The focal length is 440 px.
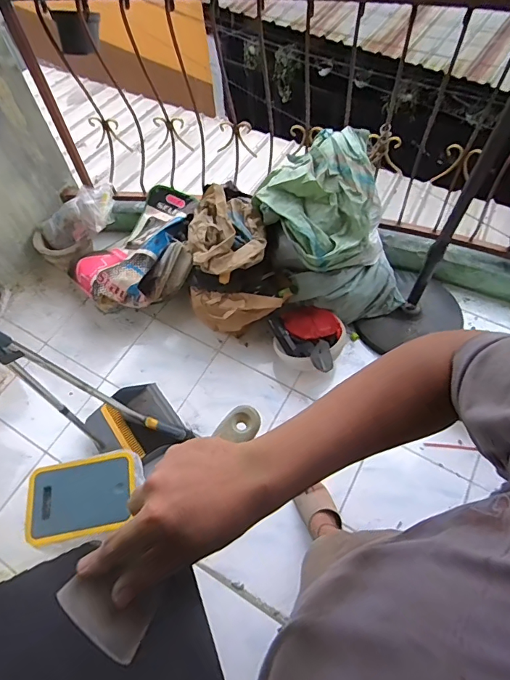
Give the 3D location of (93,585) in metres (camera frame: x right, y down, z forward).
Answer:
(-0.119, 0.179, 0.325)

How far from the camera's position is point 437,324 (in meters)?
1.564

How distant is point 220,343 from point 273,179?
0.594 m

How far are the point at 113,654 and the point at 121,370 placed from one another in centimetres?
128.3

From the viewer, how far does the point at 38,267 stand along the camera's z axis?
67.58 inches

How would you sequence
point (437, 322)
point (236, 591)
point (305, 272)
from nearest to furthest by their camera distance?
point (236, 591) → point (305, 272) → point (437, 322)

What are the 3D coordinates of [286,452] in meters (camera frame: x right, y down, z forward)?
(0.024, 0.085, 0.344)

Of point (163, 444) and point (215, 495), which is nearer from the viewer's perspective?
point (215, 495)

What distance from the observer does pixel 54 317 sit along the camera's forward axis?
1603 millimetres

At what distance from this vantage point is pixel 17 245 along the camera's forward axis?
161.5 cm

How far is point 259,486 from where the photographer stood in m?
0.329

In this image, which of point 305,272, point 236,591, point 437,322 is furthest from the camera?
point 437,322

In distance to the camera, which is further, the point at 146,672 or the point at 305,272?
the point at 305,272

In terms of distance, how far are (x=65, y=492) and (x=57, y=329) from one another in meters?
0.749

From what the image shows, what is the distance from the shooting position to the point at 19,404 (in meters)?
1.473

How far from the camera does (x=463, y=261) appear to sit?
1.628 m

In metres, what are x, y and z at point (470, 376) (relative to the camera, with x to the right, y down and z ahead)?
(0.155, 0.025, 0.326)

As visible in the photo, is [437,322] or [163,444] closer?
[163,444]

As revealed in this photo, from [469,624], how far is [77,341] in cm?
156.9

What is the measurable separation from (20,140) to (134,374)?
3.056ft

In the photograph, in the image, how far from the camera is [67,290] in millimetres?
1770

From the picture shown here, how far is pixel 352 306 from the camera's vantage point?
58.11 inches

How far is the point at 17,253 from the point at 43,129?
475 mm
